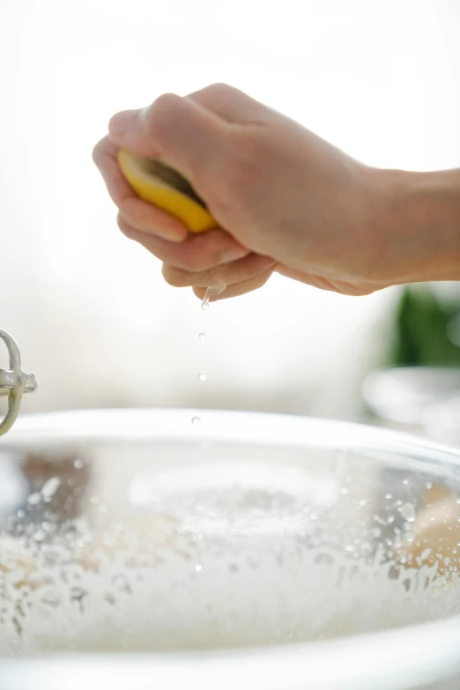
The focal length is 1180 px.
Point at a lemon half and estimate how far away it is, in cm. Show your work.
Pixel: (166, 190)
Edges: (118, 152), (214, 226)
Size in pixels = sqrt((214 - 118)^2 + (226 - 152)^2) = 121 px
Actual size: about 5.6 cm
Depth = focal length * actual size / size in pixels = 1180 * 5.6 / 121 = 54.6 cm
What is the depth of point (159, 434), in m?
0.69
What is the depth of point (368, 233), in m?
0.56
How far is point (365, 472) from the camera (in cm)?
65.5
